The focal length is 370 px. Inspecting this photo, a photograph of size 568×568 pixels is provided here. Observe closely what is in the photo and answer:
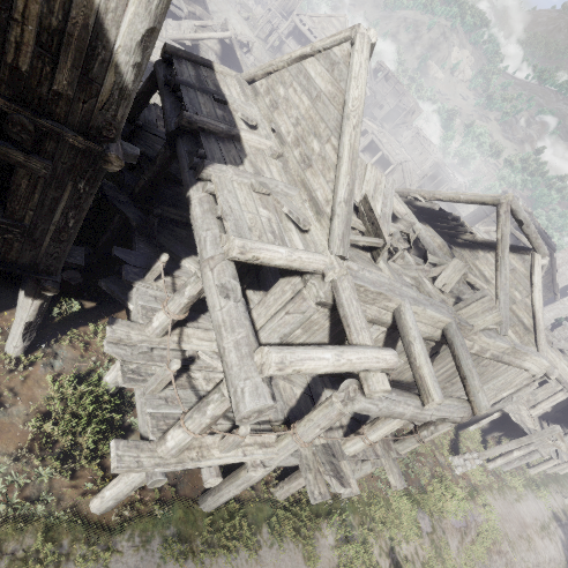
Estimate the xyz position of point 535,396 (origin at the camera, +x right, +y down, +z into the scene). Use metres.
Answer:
(14.75, 6.69, 21.84)

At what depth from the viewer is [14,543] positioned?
5667mm

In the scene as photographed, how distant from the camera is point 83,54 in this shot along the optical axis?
4.17 m

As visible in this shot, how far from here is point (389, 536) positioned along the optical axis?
37.3 ft

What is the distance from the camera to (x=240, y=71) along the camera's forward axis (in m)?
37.8

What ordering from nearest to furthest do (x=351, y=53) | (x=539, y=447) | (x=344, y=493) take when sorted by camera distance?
(x=344, y=493) < (x=351, y=53) < (x=539, y=447)

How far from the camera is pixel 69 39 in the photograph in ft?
13.3

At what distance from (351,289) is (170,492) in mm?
6078

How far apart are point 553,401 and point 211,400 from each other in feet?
76.7

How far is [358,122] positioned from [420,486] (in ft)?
45.3

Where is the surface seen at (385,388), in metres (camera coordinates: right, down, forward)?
(1.69, 1.77, 6.14)

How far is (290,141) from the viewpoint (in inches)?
390

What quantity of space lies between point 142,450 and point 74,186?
4.14 meters

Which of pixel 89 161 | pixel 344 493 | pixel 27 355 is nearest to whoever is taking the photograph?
pixel 89 161

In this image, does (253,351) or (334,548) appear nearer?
(253,351)

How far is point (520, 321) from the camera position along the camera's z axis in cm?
1730

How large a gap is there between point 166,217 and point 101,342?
3.74 metres

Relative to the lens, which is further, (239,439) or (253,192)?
(253,192)

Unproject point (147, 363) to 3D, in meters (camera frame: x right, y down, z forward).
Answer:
(-2.68, 1.56, 7.00)

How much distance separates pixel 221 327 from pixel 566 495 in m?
32.9

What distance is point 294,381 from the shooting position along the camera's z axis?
909cm

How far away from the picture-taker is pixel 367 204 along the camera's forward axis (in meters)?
10.0

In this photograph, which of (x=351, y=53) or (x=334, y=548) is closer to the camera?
(x=351, y=53)
